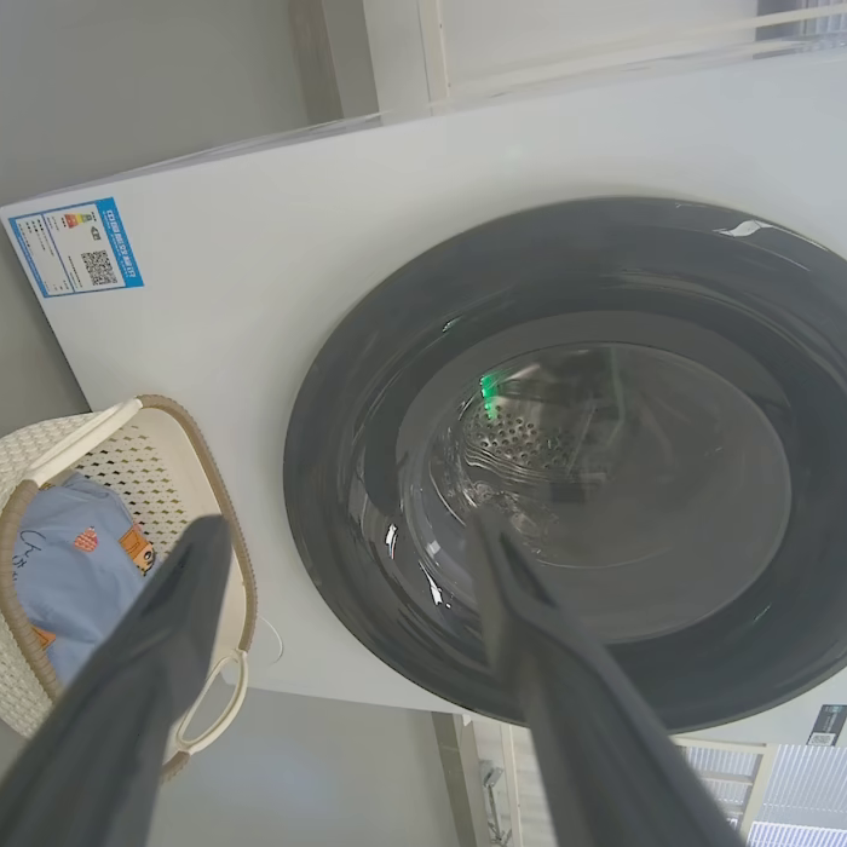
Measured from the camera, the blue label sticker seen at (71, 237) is 45.6 cm away.
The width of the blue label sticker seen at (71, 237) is 6.4 cm.
